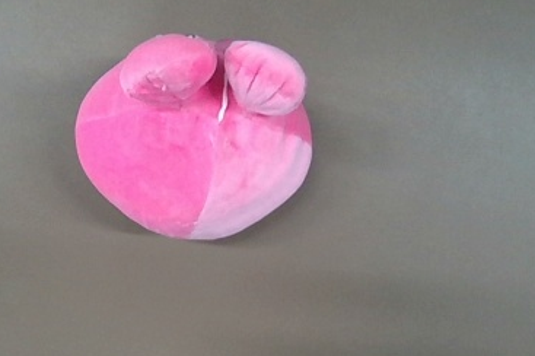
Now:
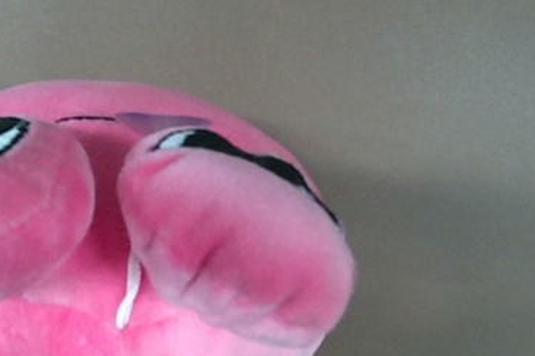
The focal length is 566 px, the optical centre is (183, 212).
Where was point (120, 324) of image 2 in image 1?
[219, 120]
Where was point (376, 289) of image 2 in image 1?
[338, 174]
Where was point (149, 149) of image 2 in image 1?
[236, 42]
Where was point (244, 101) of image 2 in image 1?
hidden
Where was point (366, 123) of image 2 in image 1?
[329, 77]
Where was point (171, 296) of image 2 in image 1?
[244, 88]
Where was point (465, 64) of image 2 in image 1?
[382, 46]
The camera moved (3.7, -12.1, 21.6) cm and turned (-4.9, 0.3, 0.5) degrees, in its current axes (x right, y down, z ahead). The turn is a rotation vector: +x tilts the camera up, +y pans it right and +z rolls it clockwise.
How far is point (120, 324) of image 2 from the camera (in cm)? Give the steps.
Match in image 1: (219, 120)
Lens distortion: small
Without the rotation = (219, 120) rotated by (4.9, -0.3, -0.5) degrees = (216, 69)
Disparity in y = 69 - 324 = -255 px
Pixels from centre = 69 - 212 = -143 px
Depth = (focal length * move down - pixels from centre * move ahead) / disparity = (566 * (-12.1) - (-143) * 21.6) / (-255) = (-6848.6 - (-3088.8)) / (-255) = -3759.8 / (-255) = 14.7 cm
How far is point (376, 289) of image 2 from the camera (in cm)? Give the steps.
Match in image 1: (338, 174)
Lens distortion: small
Without the rotation = (338, 174) rotated by (4.9, -0.3, -0.5) degrees = (336, 124)
Disparity in y = 124 - 289 = -165 px
Pixels from centre = 124 - 212 = -88 px
Depth = (focal length * move down - pixels from centre * move ahead) / disparity = (566 * (-12.1) - (-88) * 21.6) / (-165) = (-6848.6 - (-1900.8)) / (-165) = -4947.8 / (-165) = 30.0 cm
